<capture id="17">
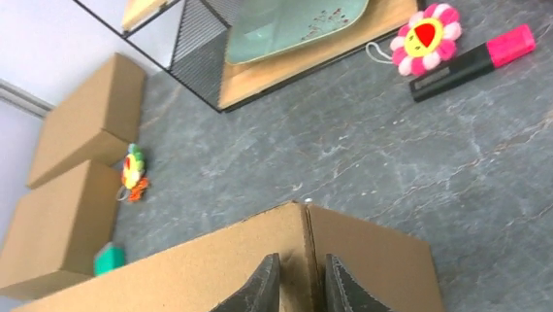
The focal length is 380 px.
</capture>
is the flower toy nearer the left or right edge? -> left
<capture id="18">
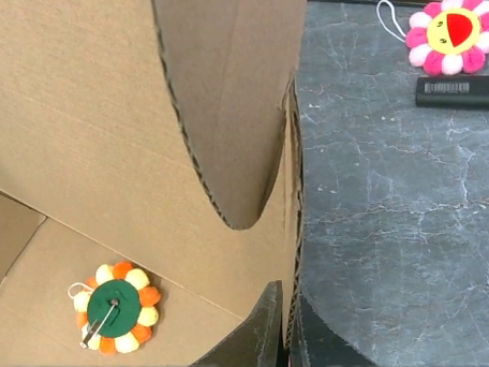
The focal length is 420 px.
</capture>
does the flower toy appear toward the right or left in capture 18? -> left
